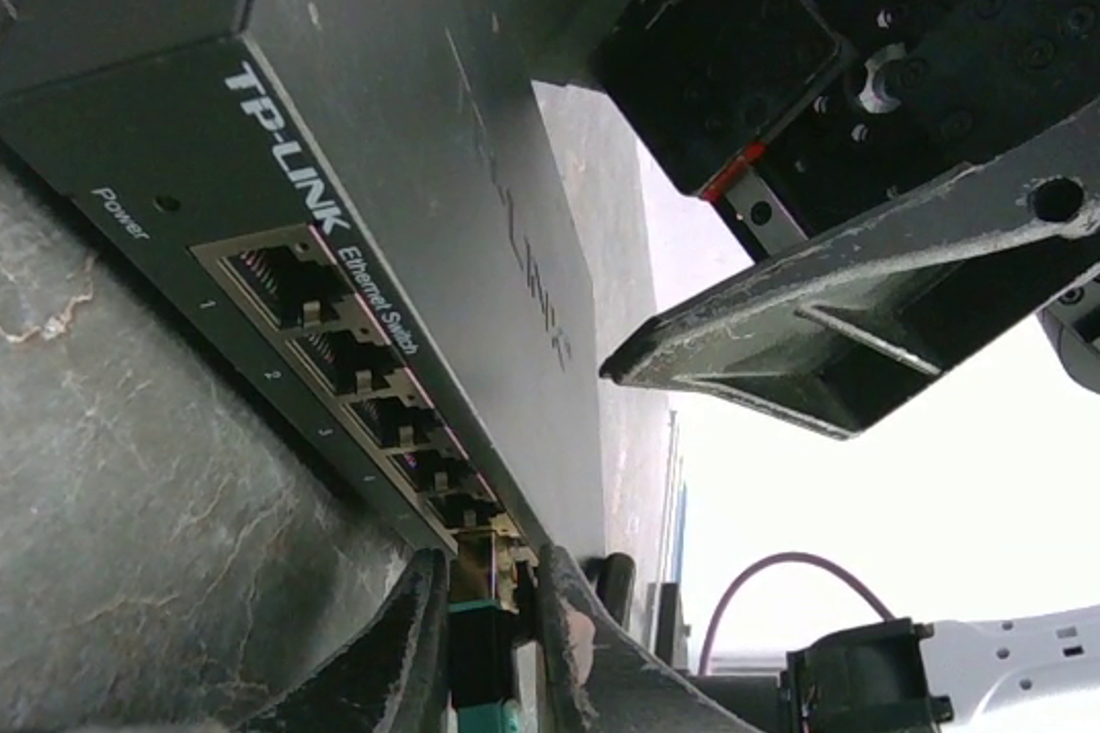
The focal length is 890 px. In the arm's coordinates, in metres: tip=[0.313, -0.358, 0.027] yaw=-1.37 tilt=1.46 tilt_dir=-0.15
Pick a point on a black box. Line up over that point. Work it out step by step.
Black box: pixel (276, 113)
Going straight down, the gripper lands at: (493, 567)
Error right in the image ≈ -0.085 m
Error up in the image ≈ 0.023 m
Image right, in the arm's axes = (cos(yaw), sin(yaw)) = (cos(-1.37), sin(-1.37)) = (0.199, -0.980)
Image up, in the arm's axes = (-sin(yaw), cos(yaw)) = (0.980, 0.199)
Move = error right · image right + error up · image up = -0.085 · (0.199, -0.980) + 0.023 · (0.980, 0.199) = (0.006, 0.088) m
Target = tip + move = (0.313, -0.358) + (0.006, 0.088) = (0.319, -0.270) m
Length of the move = √(0.006² + 0.088²) = 0.088 m
Lined up already (within 0.02 m)? 0.088 ≥ 0.02, so no
